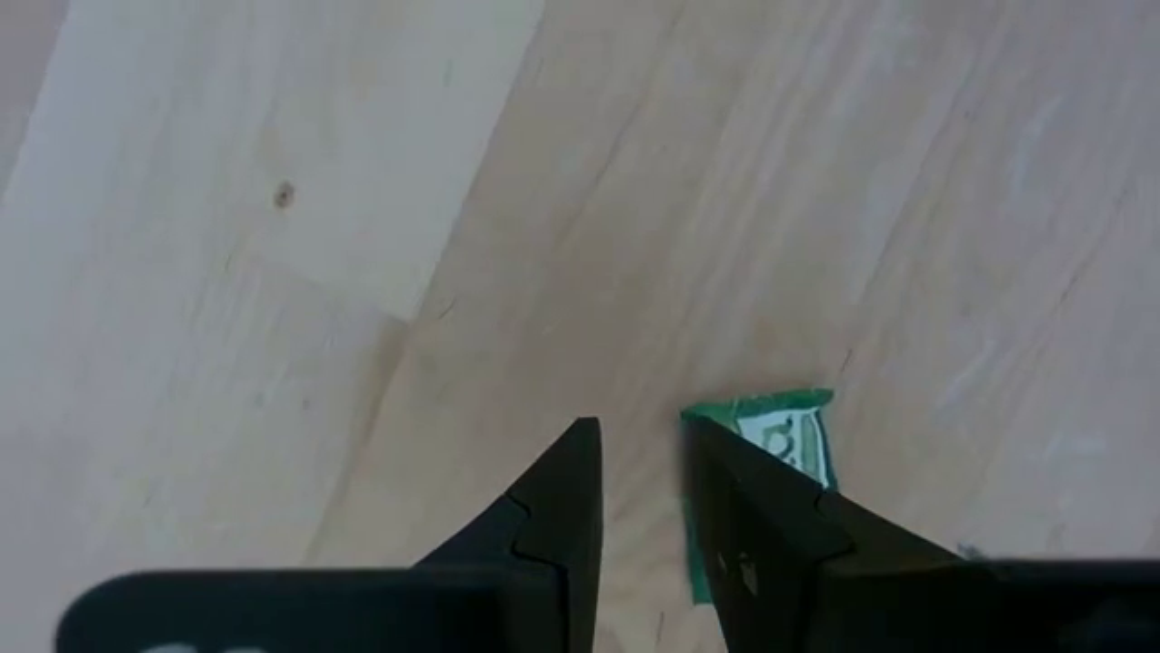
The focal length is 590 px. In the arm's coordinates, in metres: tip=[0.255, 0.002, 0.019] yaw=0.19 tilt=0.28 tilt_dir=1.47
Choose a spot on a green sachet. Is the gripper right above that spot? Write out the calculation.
Green sachet: at (774, 419)
Spot straight below the gripper: (619, 404)
Offset right in the picture: about 0.035 m
Offset up in the picture: about -0.004 m
Picture right, in the arm's axes = (cos(yaw), sin(yaw)) = (cos(0.19), sin(0.19)) = (0.982, 0.189)
Picture up, in the arm's axes = (-sin(yaw), cos(yaw)) = (-0.189, 0.982)
Move = offset right * picture right + offset up * picture up = 0.035 * (0.982, 0.189) + (-0.004) * (-0.189, 0.982) = (0.035, 0.003) m
Target = tip + move = (0.255, 0.002) + (0.035, 0.003) = (0.290, 0.005) m
Distance to move = sqrt(0.035^2 + 0.003^2) = 0.035 m
Lined up (within 0.02 m)? 0.035 >= 0.02, so no
